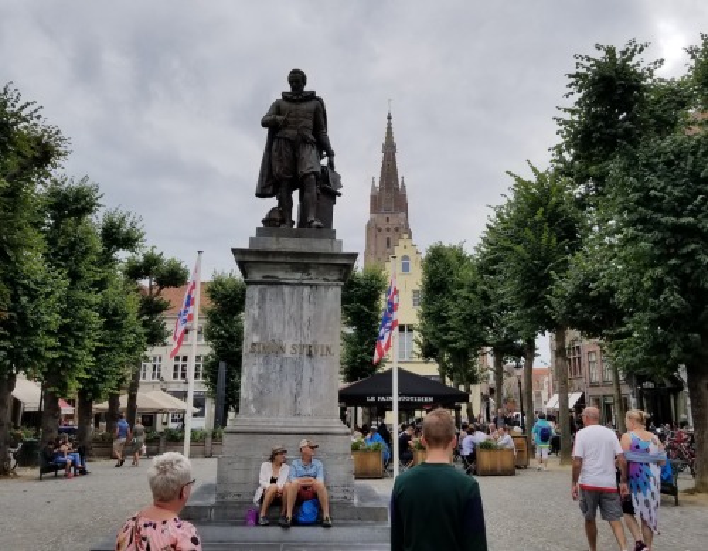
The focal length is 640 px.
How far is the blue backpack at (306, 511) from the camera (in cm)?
712.1
